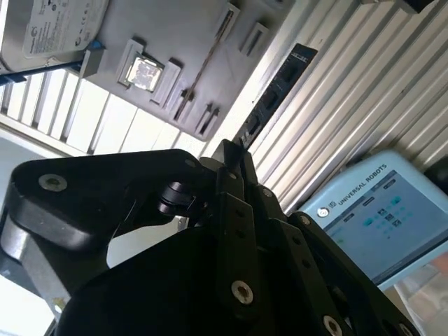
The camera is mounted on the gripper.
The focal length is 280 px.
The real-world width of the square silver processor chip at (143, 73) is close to 34 mm.
